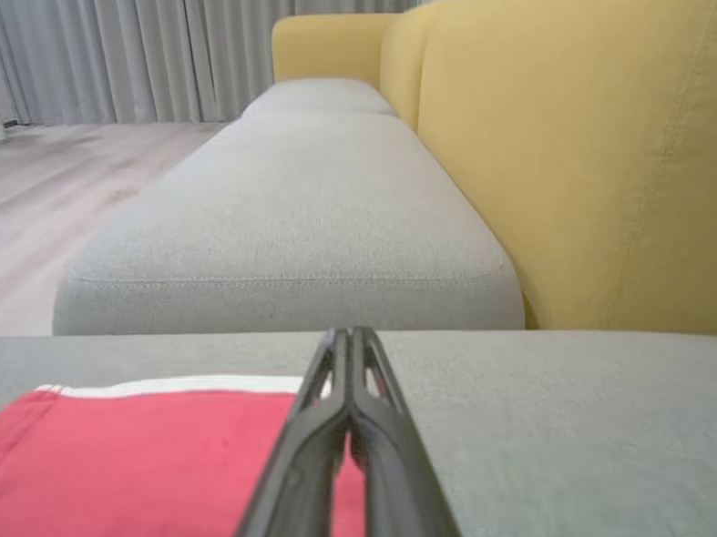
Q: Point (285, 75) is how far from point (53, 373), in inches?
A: approximately 107.0 inches
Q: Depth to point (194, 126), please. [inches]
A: approximately 125.3 inches
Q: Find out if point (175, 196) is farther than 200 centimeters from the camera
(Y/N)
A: N
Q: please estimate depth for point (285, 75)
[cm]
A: approximately 271.0 centimeters
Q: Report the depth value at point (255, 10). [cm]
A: approximately 313.1 centimeters
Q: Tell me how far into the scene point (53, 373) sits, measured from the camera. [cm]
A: approximately 27.7 centimeters
